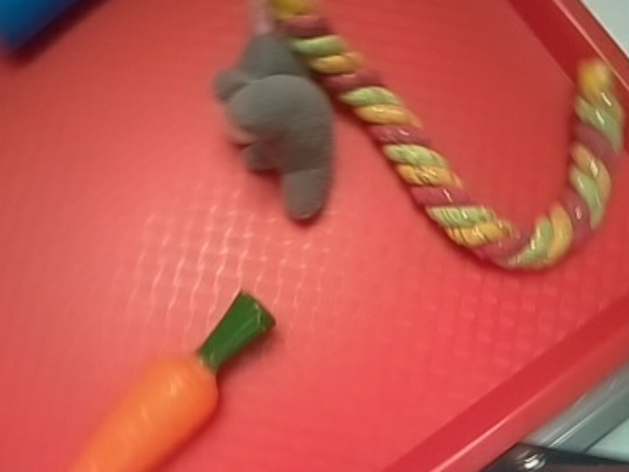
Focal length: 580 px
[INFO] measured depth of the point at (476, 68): 26.7 centimetres
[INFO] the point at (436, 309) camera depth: 24.1 centimetres
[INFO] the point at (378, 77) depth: 24.3 centimetres
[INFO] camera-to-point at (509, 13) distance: 27.5 centimetres
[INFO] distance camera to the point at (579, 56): 26.4 centimetres
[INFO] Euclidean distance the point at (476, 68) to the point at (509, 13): 3.3 centimetres
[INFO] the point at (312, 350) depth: 23.4 centimetres
